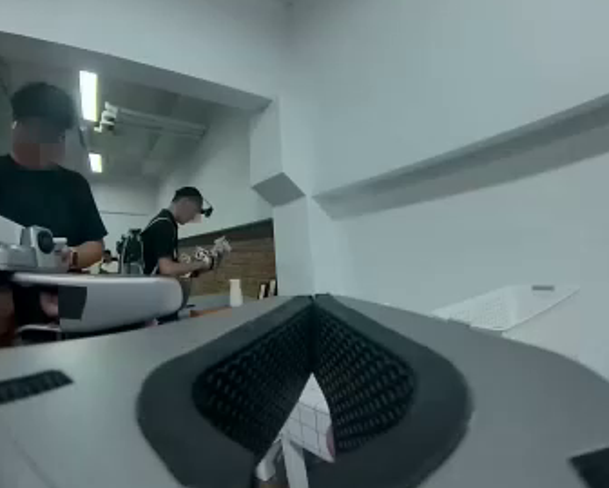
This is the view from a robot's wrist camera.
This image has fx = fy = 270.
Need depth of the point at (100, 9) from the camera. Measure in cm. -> 90.8 cm.
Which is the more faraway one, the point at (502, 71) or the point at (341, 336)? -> The point at (502, 71).
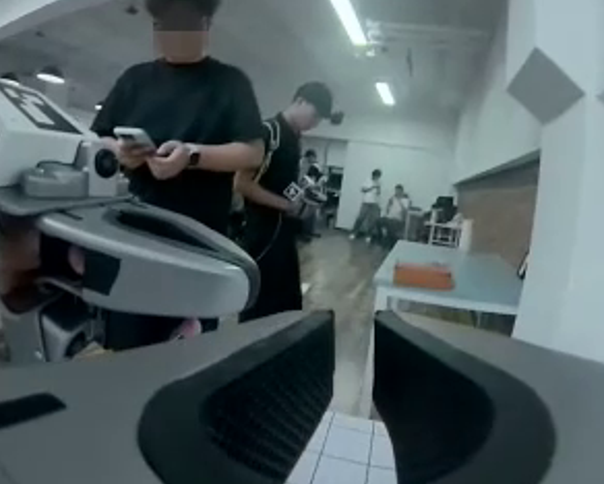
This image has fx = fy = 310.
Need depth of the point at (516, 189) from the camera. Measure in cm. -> 195.2 cm.
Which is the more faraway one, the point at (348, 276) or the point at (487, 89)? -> The point at (348, 276).
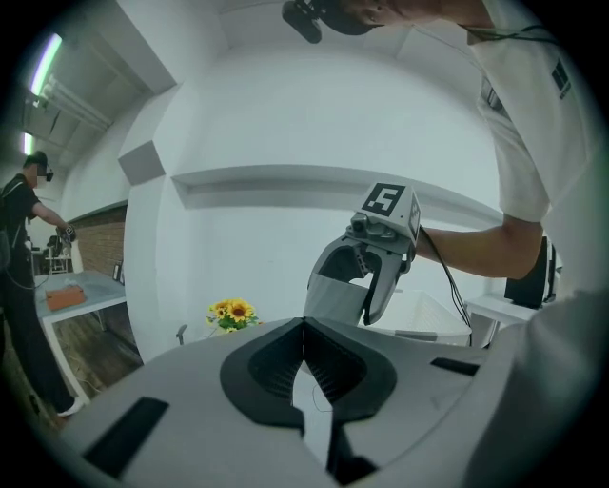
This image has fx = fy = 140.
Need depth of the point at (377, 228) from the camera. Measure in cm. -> 19.1 cm.
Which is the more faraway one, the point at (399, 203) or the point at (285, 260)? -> The point at (285, 260).
